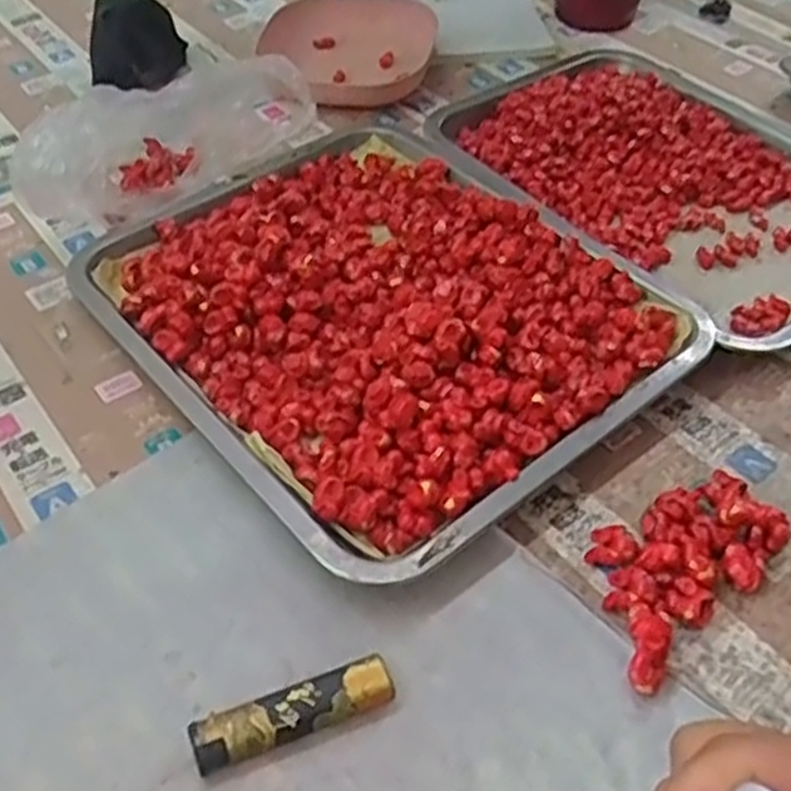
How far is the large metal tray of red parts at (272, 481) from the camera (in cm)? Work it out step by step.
Edge pixels: (258, 167), (549, 482)
Physical size: about 24.8 cm
Apparent size = sqrt((549 - 258)^2 + (482 - 167)^2) = 429 px
Focal length: about 910 px
Depth = focal length * physical size / apparent size = 910 * 24.8 / 429 = 52.6 cm
